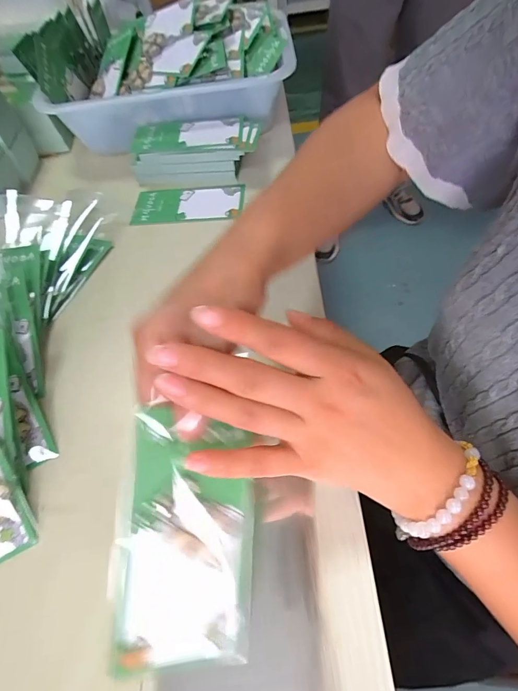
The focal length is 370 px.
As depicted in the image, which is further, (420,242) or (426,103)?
(420,242)

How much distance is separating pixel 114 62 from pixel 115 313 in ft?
1.135

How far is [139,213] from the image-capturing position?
44.5 centimetres

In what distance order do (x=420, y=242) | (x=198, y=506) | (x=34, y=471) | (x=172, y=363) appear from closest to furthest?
1. (x=172, y=363)
2. (x=198, y=506)
3. (x=34, y=471)
4. (x=420, y=242)

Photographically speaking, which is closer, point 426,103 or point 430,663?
point 426,103

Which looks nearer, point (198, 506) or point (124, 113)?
point (198, 506)

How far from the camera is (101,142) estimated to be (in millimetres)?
514

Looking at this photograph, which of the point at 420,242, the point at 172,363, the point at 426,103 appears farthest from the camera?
the point at 420,242

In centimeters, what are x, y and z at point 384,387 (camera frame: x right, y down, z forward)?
(6.6, 2.2, 19.4)

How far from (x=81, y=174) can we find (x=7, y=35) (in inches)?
18.31

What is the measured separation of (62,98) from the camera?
45.8 cm

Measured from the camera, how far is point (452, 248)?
1113 millimetres

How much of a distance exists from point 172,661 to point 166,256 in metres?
0.363

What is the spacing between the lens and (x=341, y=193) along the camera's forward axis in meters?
0.270

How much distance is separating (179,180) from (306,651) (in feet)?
1.583

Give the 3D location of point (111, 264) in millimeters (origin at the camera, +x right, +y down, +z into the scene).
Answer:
(-165, -91, 413)

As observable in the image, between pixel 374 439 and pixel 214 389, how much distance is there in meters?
0.086

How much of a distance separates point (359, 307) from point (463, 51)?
99.2cm

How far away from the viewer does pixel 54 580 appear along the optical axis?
247 mm

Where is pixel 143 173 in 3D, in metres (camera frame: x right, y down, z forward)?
(-0.145, -0.216, 0.464)

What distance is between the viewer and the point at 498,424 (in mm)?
242

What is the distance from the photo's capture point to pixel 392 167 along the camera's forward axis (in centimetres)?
30.0

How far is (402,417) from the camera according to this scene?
0.194 meters
